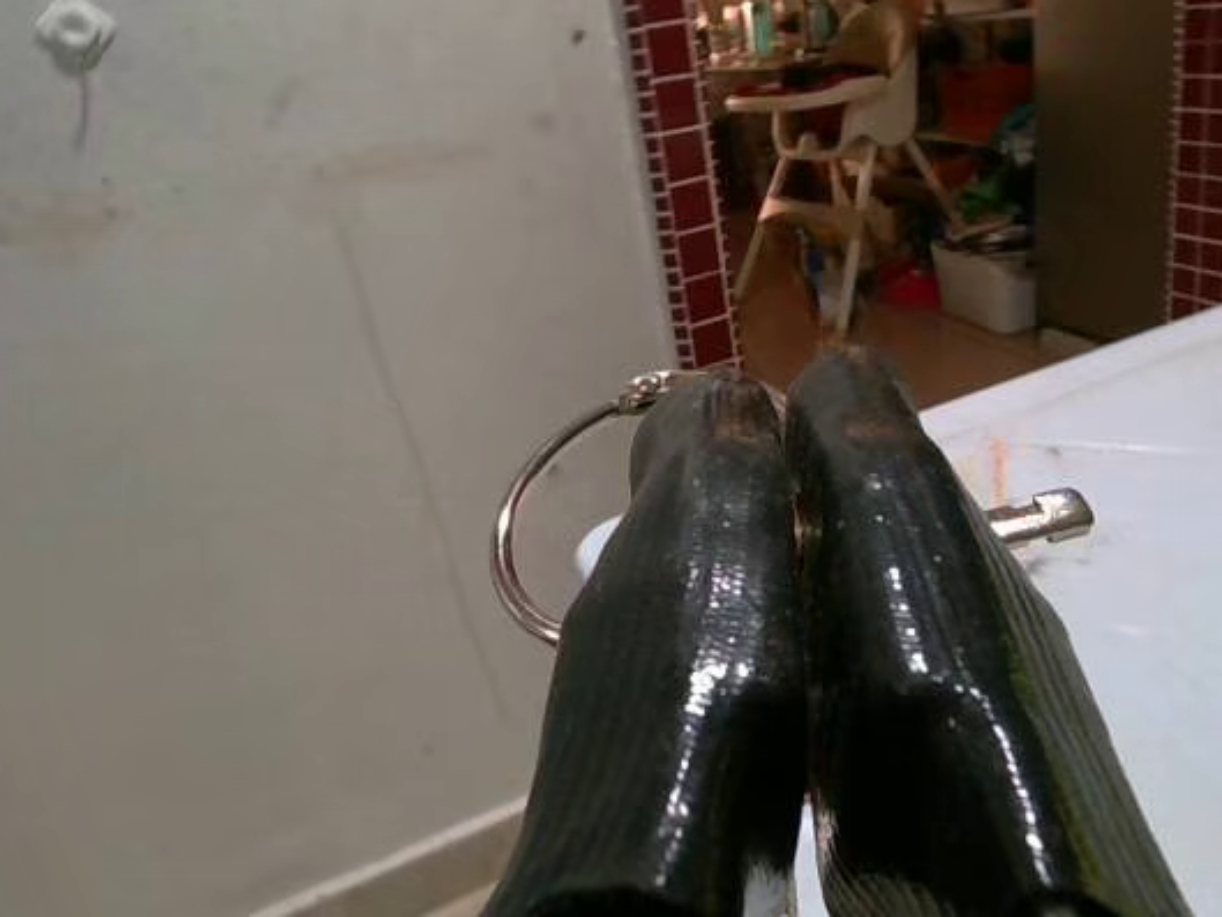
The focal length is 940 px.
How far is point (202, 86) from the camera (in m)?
0.813
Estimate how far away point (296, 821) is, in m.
0.969
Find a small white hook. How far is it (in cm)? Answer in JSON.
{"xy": [72, 31], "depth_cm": 78.3}
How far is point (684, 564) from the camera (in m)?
0.063
